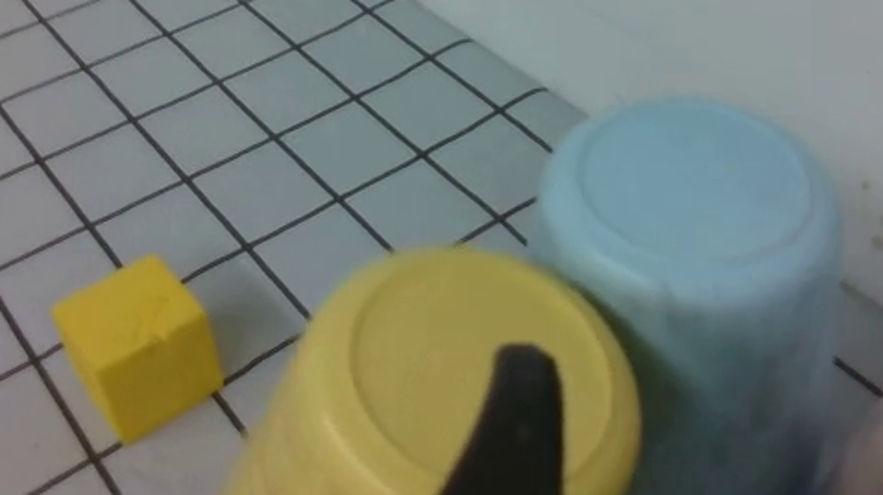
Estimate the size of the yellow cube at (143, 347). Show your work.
Actual size ≈ 4.7 cm
Opposite edges: (104, 279), (180, 410)
Size in the image = √((180 - 104)² + (410 - 279)²) = 151 px
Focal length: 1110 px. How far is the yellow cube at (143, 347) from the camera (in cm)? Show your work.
Depth = focal length × actual size / size in the image = 1110 × 4.7 / 151 = 34.5 cm
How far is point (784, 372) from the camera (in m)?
0.24
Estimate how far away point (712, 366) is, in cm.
23.0
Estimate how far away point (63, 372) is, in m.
0.36
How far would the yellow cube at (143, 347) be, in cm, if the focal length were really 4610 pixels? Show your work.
Depth = focal length × actual size / size in the image = 4610 × 4.7 / 151 = 143.5 cm
